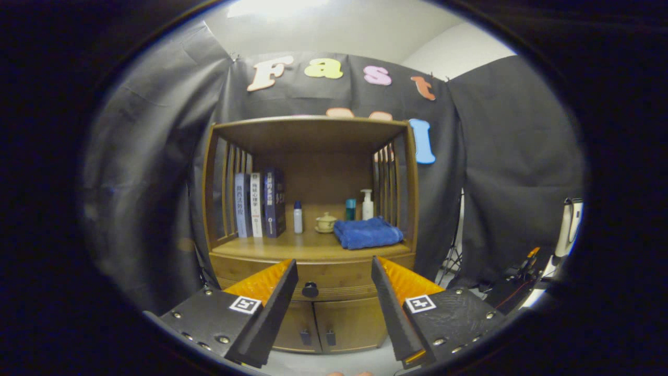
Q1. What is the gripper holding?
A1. Nothing

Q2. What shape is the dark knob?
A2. The dark knob is round.

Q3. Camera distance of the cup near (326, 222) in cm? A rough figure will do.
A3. About 61 cm.

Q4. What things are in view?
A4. A wooden cabinet holds books, bottles, a small lidded cup and a blue towel, with colorful letters on a black curtain behind it and two gripper fingers in front.

